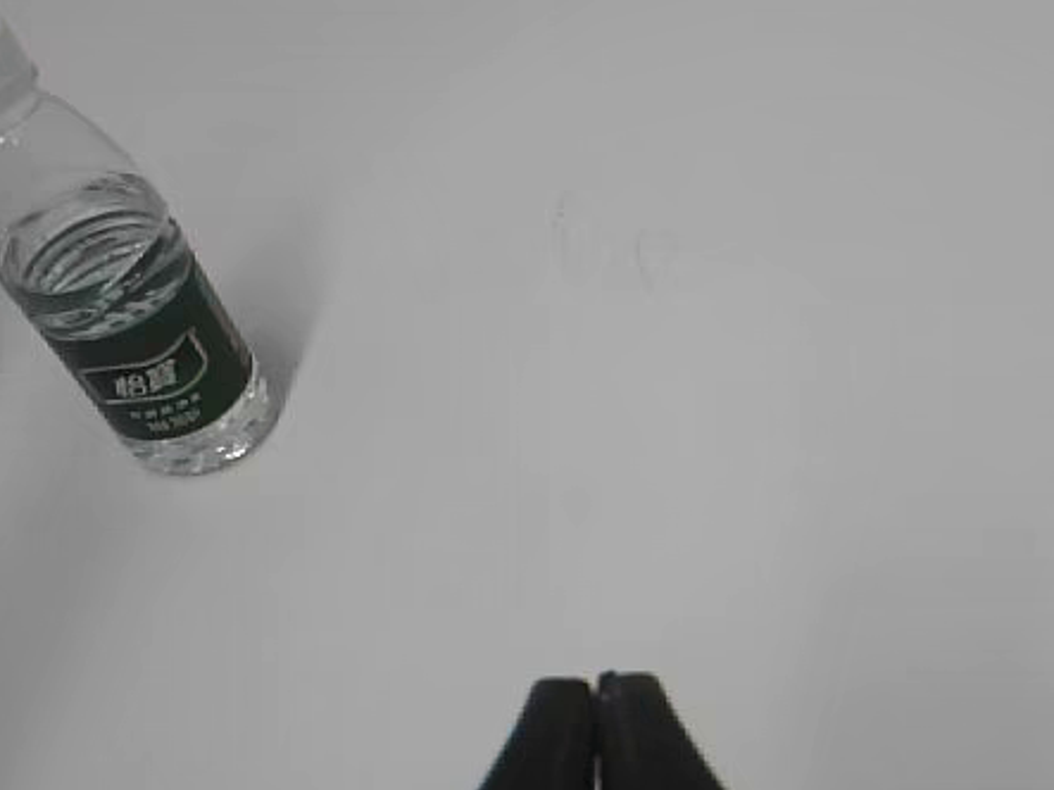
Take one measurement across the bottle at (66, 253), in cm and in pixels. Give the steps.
Real size ≈ 5.2 cm
Endpoints: (13, 294), (151, 189)
Apparent size = √((151 - 13)² + (294 - 189)²) = 173 px
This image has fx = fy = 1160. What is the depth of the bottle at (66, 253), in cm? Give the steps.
Distance = focal length · real size / apparent size = 1160 · 5.2 / 173 = 34.9 cm
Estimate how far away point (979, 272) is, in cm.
46.0
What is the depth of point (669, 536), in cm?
40.4
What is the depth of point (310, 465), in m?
0.44
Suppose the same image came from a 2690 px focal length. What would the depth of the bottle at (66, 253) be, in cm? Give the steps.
Distance = focal length · real size / apparent size = 2690 · 5.2 / 173 = 80.9 cm
